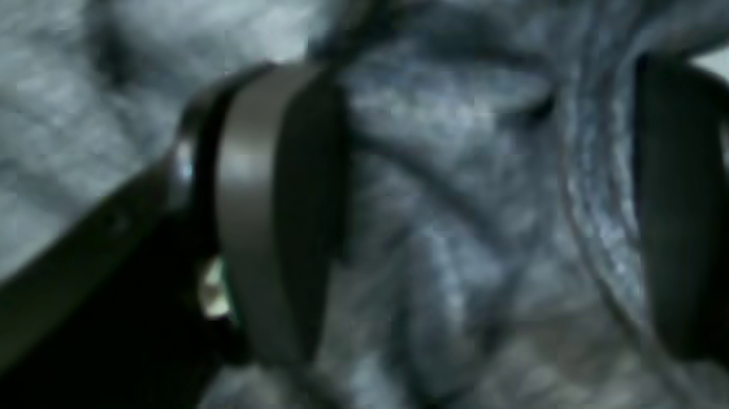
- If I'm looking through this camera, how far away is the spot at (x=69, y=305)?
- About 0.071 m.
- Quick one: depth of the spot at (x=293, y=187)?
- About 0.090 m.
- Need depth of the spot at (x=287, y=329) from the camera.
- About 0.092 m.
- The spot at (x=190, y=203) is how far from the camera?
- About 0.085 m.
